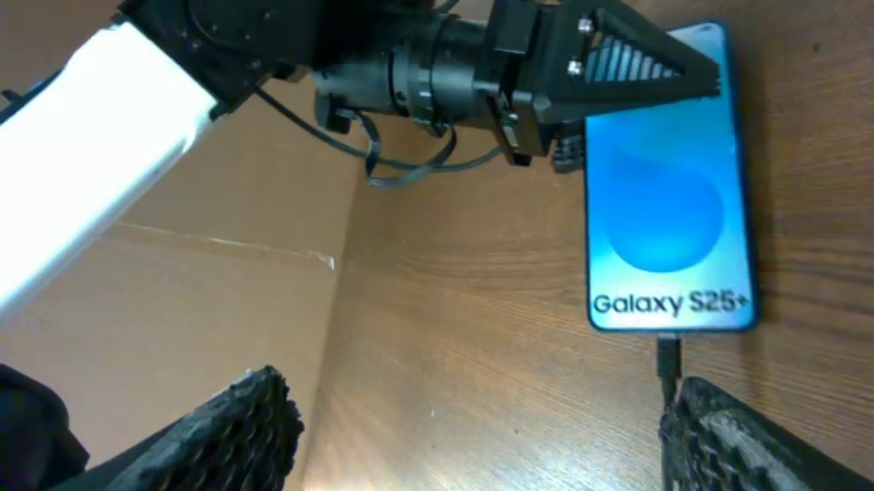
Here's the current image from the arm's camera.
### From the camera, how far is the phone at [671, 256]? Measure in cm. Write numbers in words.
twenty-four centimetres

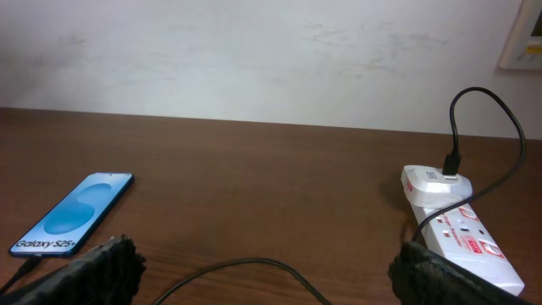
### From the camera, how far is the white plug adapter at [460, 241]? Measure in cm. Write numbers in words.
twenty-nine centimetres

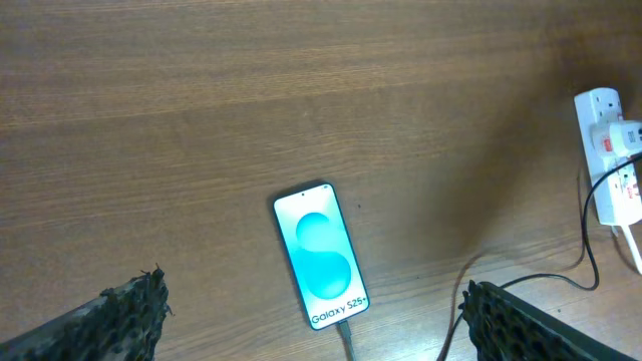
### From the camera, how far is the phone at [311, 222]? Measure in cm. Write numbers in words.
thirty-eight centimetres

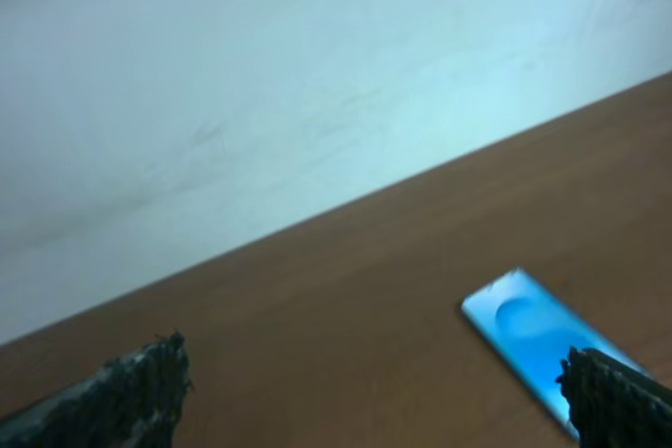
### From the camera, how far is the phone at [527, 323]? Measure in cm. Write numbers in words.
thirty-seven centimetres

